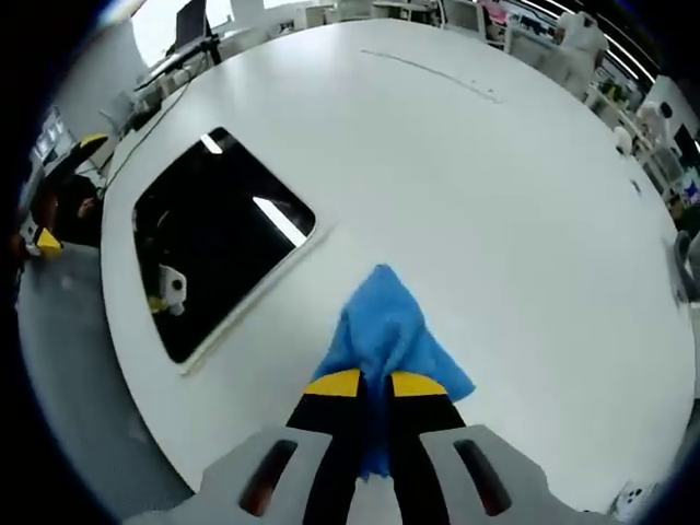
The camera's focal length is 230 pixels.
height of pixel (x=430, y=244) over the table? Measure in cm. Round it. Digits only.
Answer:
0
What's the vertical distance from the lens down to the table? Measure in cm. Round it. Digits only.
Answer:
14
